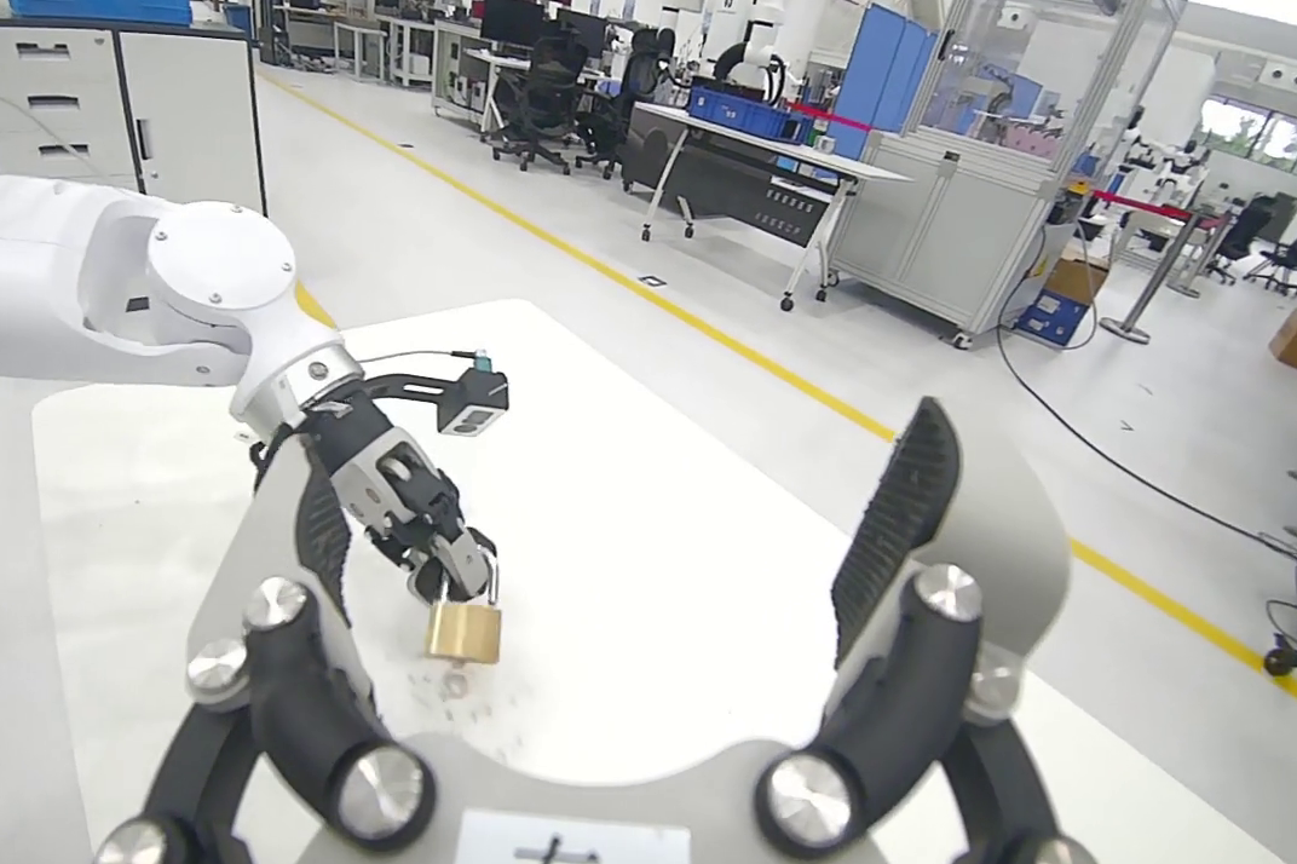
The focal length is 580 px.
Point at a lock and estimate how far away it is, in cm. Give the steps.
Position in the image: (462, 632)
Edge pixels: (434, 603), (498, 608)
Span in the image = sqrt((498 - 434)^2 + (608 - 603)^2) = 64 px
Physical span ≈ 4.1 cm
Depth = focal length * physical span / span in the image = 580 * 4.1 / 64 = 37.2 cm
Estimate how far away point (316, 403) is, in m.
0.346
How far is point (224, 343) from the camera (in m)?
0.344
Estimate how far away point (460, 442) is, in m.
0.601
